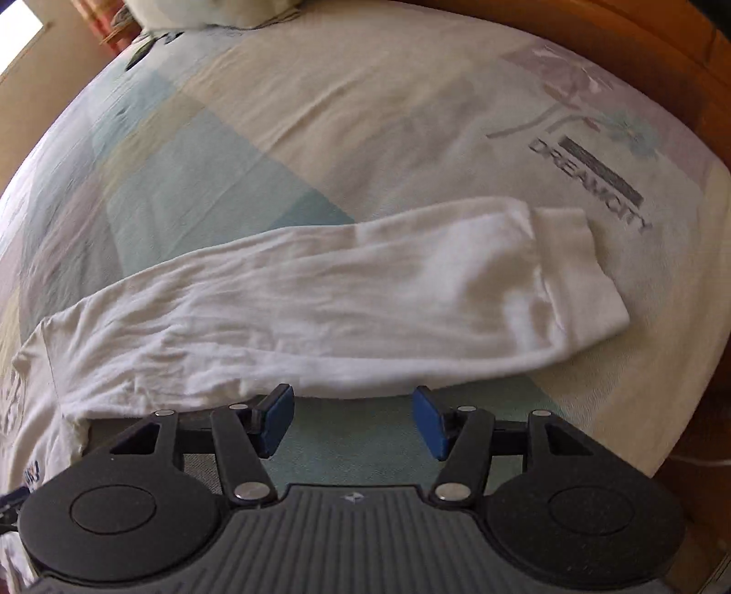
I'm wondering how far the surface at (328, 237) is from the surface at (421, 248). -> about 6.1 centimetres
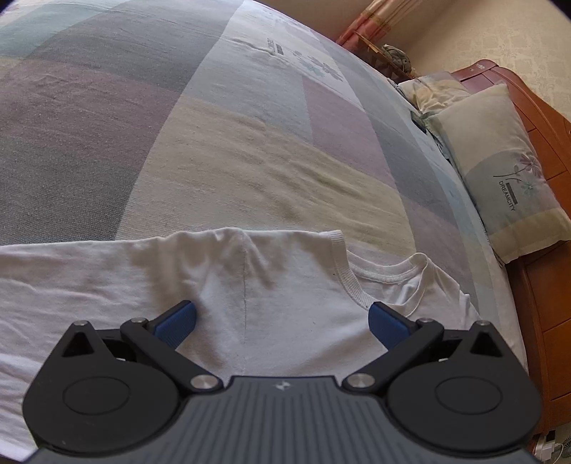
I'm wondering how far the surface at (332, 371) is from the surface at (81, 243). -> about 20.4 centimetres
